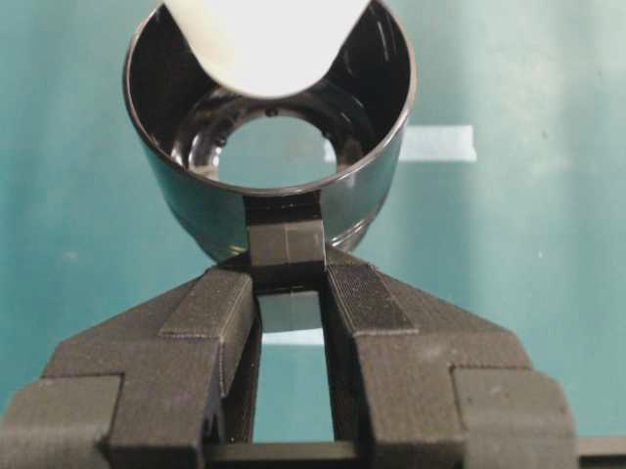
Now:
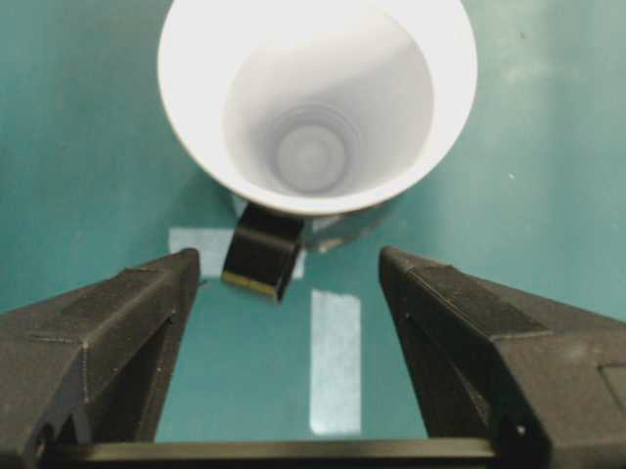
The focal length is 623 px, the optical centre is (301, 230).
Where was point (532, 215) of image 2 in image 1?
[558, 287]
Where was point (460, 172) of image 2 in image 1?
[495, 251]
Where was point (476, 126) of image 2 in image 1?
[508, 212]
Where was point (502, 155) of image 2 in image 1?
[530, 236]
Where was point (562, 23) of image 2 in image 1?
[577, 124]
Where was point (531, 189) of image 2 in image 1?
[557, 264]
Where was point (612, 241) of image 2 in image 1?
out of view
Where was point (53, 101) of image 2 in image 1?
[156, 197]
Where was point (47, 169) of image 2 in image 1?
[152, 253]
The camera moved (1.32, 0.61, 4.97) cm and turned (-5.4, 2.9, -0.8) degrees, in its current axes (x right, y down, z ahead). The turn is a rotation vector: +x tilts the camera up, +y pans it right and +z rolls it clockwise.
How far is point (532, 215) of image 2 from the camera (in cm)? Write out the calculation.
In image 1: (558, 287)
Lens distortion: small
Corrected for the turn = (558, 287) rotated by (5.4, -2.9, 0.8) degrees = (520, 231)
Parallax in y = 231 − 215 = 16 px
Pixels from centre = 231 − 230 = 1 px
Depth = (focal length × move down − pixels from centre × move ahead) ÷ parallax = (623 × 0.61 − 1 × 4.97) ÷ 16 = (380.03 − 4.97) ÷ 16 = 375.06 ÷ 16 = 23.4 cm
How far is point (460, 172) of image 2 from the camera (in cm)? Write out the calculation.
In image 1: (495, 251)
Lens distortion: small
Corrected for the turn = (495, 251) rotated by (5.4, -2.9, 0.8) degrees = (461, 195)
Parallax in y = 195 − 172 = 23 px
Pixels from centre = 195 − 230 = -35 px
Depth = (focal length × move down − pixels from centre × move ahead) ÷ parallax = (623 × 0.61 − (-35) × 4.97) ÷ 23 = (380.03 − (-173.95)) ÷ 23 = 553.98 ÷ 23 = 24.1 cm
